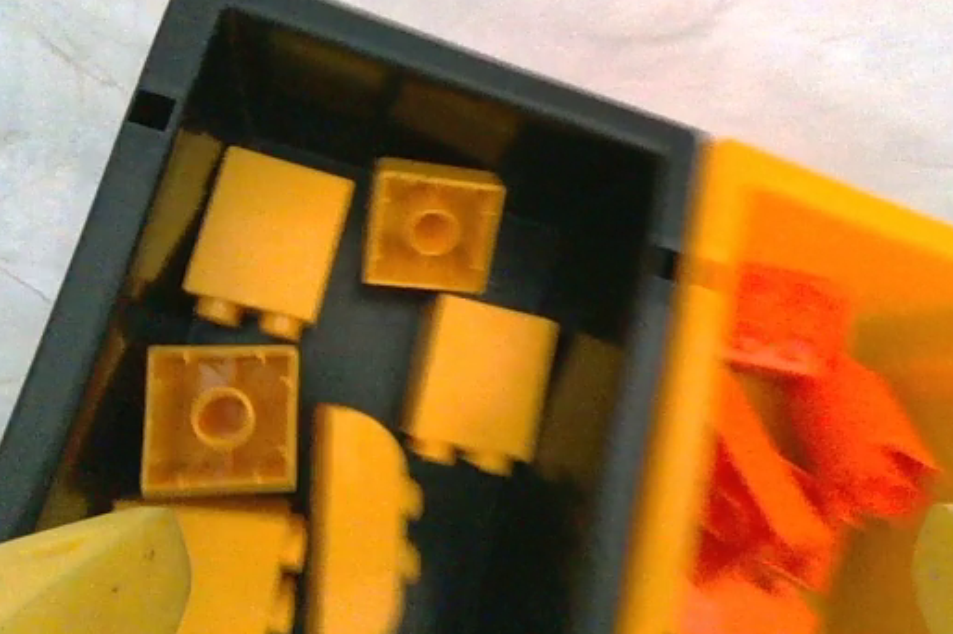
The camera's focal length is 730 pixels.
Suppose the image is mirrored so that its left and right trade places. Is the black bin near x=101, y=241 then on the right or left side? Format: JSON
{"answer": "right"}
Which half of the picture (left or right) would you mask so that the part of the black bin near x=101, y=241 stays visible? Format: JSON
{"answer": "right"}
